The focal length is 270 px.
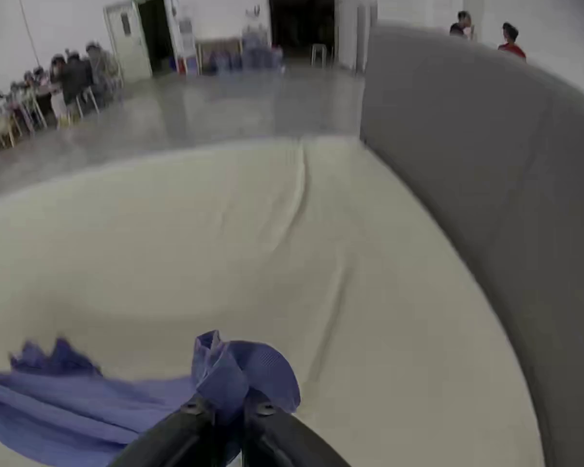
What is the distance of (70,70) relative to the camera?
278.1cm

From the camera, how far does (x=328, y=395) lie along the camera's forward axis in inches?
14.95

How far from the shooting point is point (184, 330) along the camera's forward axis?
0.44 m

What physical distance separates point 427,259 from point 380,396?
1.173 feet

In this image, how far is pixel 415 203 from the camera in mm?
787

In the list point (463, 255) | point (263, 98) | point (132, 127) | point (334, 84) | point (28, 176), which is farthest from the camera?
point (334, 84)

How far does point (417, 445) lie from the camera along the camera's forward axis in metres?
0.32

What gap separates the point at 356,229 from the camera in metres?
0.68

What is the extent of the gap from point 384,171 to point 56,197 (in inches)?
46.82

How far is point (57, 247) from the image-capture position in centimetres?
57.2

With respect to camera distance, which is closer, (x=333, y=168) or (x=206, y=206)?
(x=206, y=206)

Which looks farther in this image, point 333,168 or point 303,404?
point 333,168

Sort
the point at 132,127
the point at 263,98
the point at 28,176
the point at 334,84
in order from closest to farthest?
the point at 28,176 → the point at 132,127 → the point at 263,98 → the point at 334,84

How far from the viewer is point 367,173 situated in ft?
2.93

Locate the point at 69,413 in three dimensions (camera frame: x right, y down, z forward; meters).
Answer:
(-0.339, 0.280, 0.264)

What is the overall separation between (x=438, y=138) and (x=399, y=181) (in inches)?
8.67

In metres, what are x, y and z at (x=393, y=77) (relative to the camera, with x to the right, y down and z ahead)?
(0.354, -0.513, 0.799)

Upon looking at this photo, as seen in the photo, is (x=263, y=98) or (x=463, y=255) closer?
(x=463, y=255)

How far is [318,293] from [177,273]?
0.29 meters

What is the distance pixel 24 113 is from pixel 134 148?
3444 millimetres

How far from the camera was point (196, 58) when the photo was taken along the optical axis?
16.365ft

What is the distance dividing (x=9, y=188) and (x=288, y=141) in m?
3.03

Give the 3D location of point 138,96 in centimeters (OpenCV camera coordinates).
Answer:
(-251.2, -255.4, 399.5)
